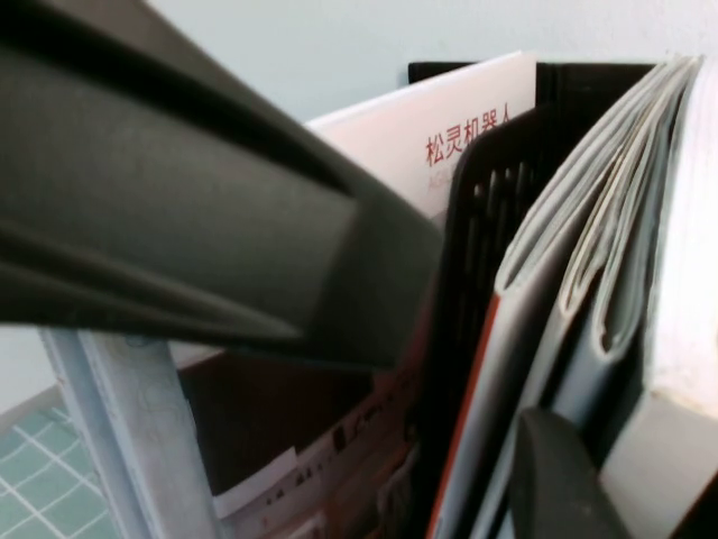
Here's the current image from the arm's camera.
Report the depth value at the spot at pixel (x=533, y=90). About 29.3cm
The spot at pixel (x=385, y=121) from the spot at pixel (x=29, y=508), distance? About 43.5cm
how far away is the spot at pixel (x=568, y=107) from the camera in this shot About 29.8cm
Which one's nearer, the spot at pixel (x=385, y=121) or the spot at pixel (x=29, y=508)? The spot at pixel (x=385, y=121)
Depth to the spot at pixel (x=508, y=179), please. About 28.3cm
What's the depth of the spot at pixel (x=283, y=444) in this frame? About 23.8cm
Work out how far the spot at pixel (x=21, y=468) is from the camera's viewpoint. About 55.0cm
